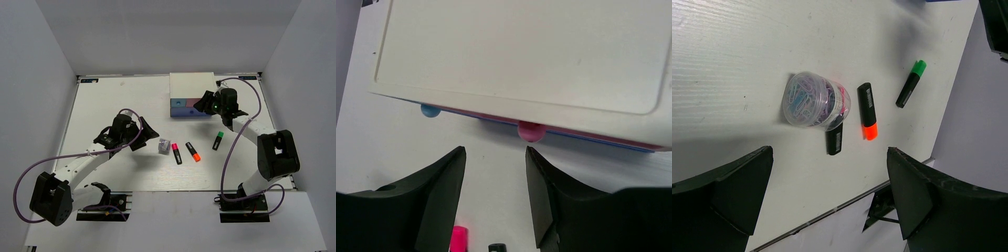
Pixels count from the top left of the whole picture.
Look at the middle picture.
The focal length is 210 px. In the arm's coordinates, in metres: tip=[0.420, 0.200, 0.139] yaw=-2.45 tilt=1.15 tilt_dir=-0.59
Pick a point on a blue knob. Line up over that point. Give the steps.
Blue knob: at (430, 110)
Spot straight below the gripper: (554, 157)
Error right in the picture: about -0.075 m
Error up in the picture: about 0.041 m
Picture right, in the arm's axes = (cos(yaw), sin(yaw)) = (cos(-2.45), sin(-2.45)) = (-0.770, -0.638)
Picture up, in the arm's axes = (-sin(yaw), cos(yaw)) = (0.638, -0.770)
Move = error right * picture right + error up * picture up = -0.075 * (-0.770, -0.638) + 0.041 * (0.638, -0.770) = (0.084, 0.016) m
Target = tip + move = (0.420, 0.200) + (0.084, 0.016) = (0.504, 0.216) m
Length of the move = sqrt(0.084^2 + 0.016^2) = 0.086 m
Already lined up (within 0.02 m)? 0.086 >= 0.02, so no
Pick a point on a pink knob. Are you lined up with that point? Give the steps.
Pink knob: at (530, 131)
Spot straight below the gripper: (554, 157)
Error right in the picture: about 0.031 m (measured in the arm's xy plane; from this camera angle, the point appears left of the landing spot)
Error up in the picture: about 0.012 m
Picture right, in the arm's axes = (cos(yaw), sin(yaw)) = (cos(-2.45), sin(-2.45)) = (-0.770, -0.638)
Picture up, in the arm's axes = (-sin(yaw), cos(yaw)) = (0.638, -0.770)
Move = error right * picture right + error up * picture up = 0.031 * (-0.770, -0.638) + 0.012 * (0.638, -0.770) = (-0.016, -0.029) m
Target = tip + move = (0.420, 0.200) + (-0.016, -0.029) = (0.404, 0.171) m
Length of the move = sqrt((-0.016)^2 + (-0.029)^2) = 0.033 m
Lined up (within 0.02 m)? 0.033 >= 0.02, so no
